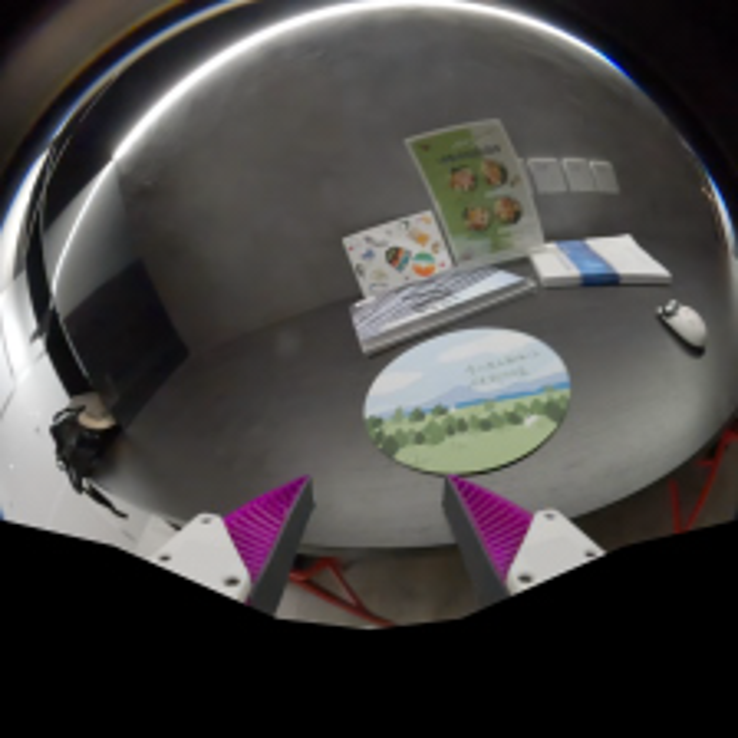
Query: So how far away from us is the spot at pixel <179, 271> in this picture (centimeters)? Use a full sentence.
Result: Along the camera's viewing axis, the spot at pixel <179, 271> is 73.5 centimeters out.
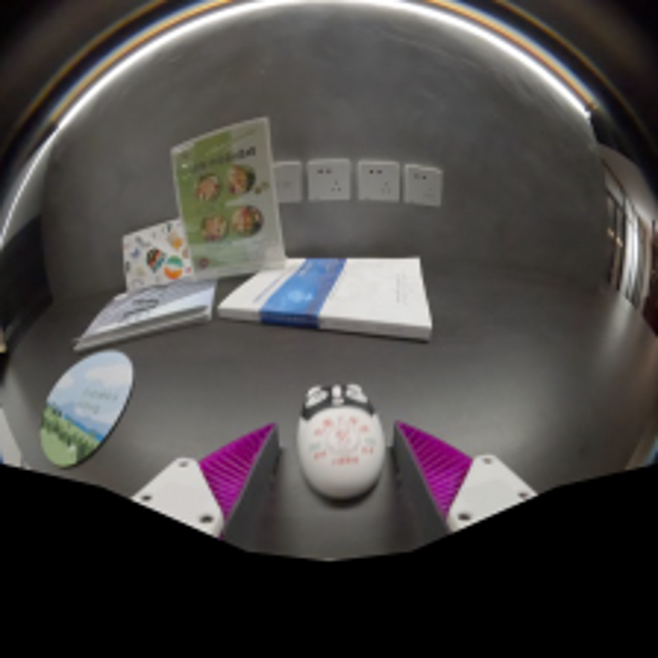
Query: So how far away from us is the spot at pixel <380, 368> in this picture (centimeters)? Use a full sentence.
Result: Along the camera's viewing axis, the spot at pixel <380, 368> is 26.5 centimeters out.
